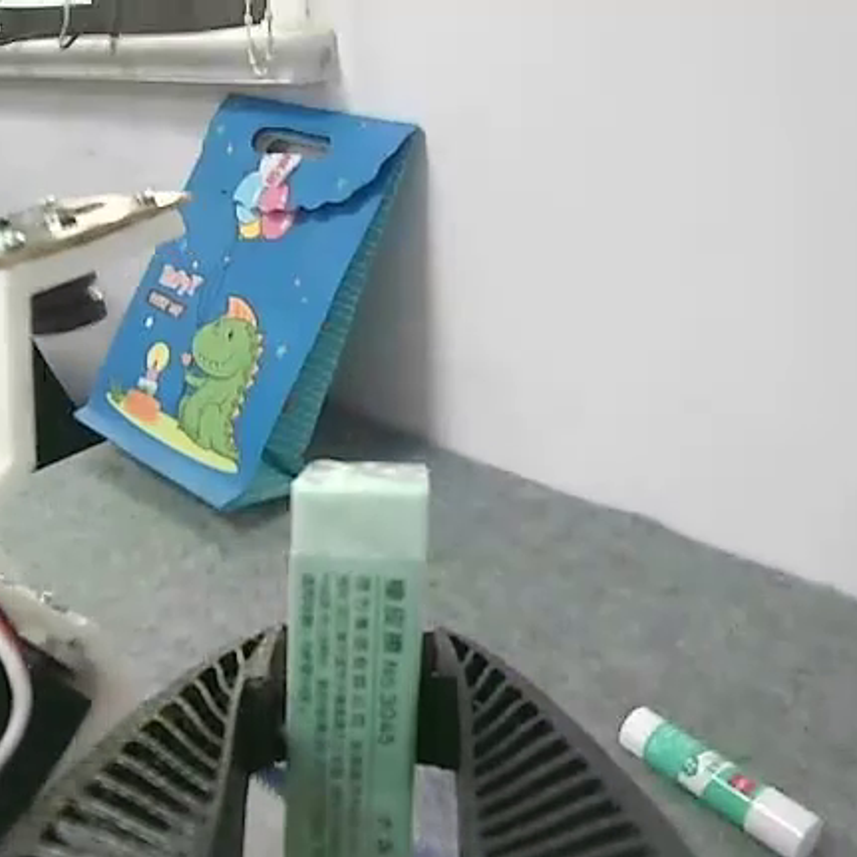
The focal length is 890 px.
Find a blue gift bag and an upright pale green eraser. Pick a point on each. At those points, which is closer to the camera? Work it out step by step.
Blue gift bag: at (257, 299), depth ≈ 56.8 cm
Upright pale green eraser: at (350, 679), depth ≈ 11.4 cm
Comparison: 11.4 < 56.8
Answer: upright pale green eraser
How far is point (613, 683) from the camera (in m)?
0.42
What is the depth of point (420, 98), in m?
0.53
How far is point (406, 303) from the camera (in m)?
0.60
